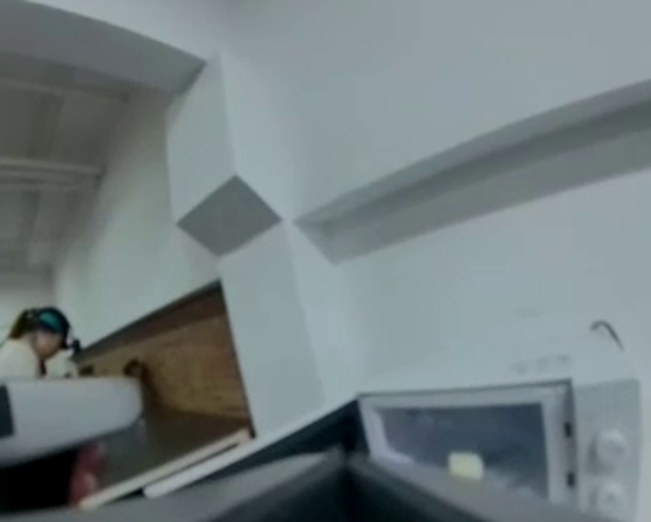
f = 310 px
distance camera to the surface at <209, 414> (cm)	163.2
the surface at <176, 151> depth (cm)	113.0
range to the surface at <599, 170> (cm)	60.1
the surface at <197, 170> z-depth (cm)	102.1
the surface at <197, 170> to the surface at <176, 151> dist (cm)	20.7
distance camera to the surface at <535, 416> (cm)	36.1
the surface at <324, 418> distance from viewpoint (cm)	43.9
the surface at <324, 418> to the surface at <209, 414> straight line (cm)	151.4
